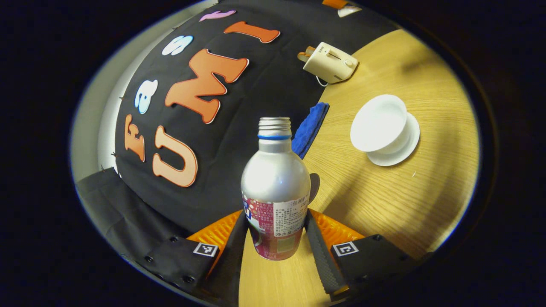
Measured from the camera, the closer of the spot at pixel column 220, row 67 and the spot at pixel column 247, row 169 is the spot at pixel column 247, row 169.
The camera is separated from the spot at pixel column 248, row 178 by 10 cm.
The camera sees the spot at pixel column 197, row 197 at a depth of 60 cm.
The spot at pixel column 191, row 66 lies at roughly 44 cm from the camera.
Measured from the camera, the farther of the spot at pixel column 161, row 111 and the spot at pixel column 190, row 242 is the spot at pixel column 161, row 111.
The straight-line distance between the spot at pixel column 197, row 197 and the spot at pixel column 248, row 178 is 66 cm.
